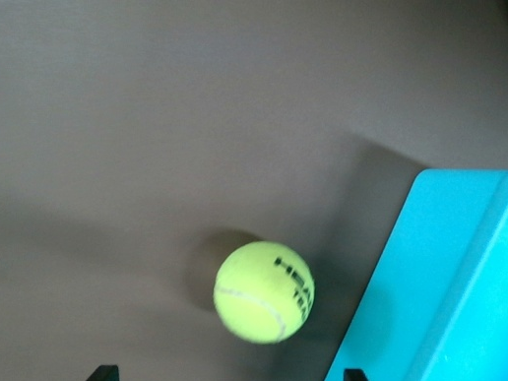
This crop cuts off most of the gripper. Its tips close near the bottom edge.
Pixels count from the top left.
In the eye-in-hand camera, the up/down gap between the gripper's aim and the tennis ball is 20 mm up.
Taken left-right from the claw, the blue bin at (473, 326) is located 217 mm to the right.
Seen from the wrist camera, the tennis ball is offset from the fingertips by 14 mm to the right.
